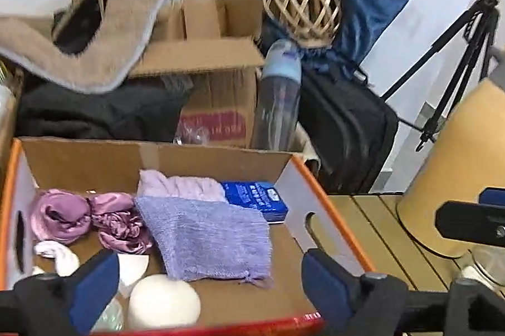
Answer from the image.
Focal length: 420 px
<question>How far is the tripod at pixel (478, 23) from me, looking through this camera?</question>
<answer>88.2 centimetres</answer>
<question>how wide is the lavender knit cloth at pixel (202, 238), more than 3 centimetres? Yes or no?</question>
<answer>yes</answer>
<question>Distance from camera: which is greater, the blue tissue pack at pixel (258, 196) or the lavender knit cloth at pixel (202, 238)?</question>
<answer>the blue tissue pack</answer>
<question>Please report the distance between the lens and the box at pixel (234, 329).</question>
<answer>28.8 centimetres</answer>
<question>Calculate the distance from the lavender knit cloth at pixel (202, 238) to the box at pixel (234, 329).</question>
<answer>11.0 centimetres</answer>
